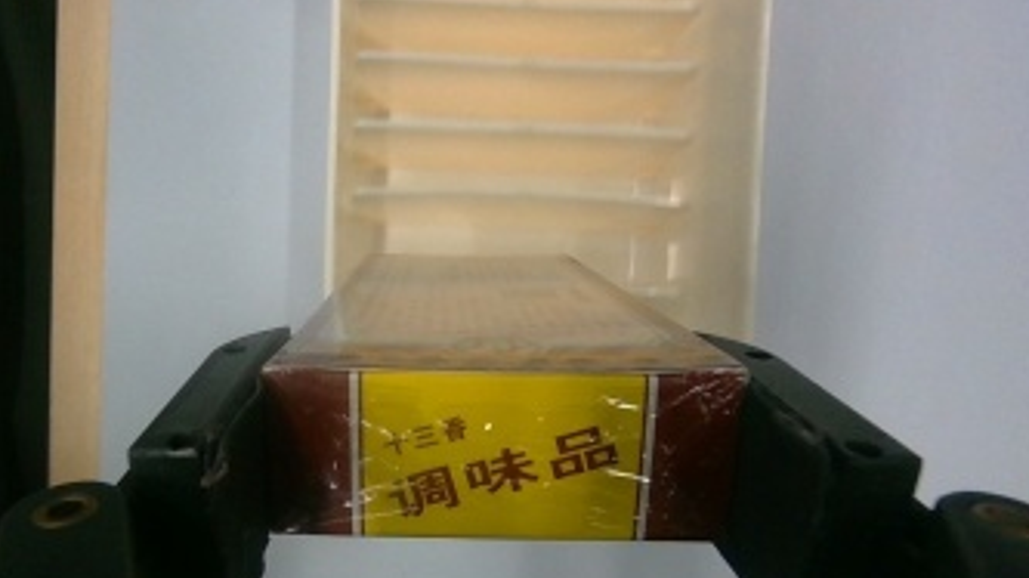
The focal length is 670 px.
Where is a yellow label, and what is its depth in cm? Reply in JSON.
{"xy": [499, 452], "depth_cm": 8.1}
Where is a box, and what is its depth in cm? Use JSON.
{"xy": [499, 406], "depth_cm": 8.0}
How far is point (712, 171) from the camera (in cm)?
23.3
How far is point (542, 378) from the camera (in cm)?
7.9
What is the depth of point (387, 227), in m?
0.265
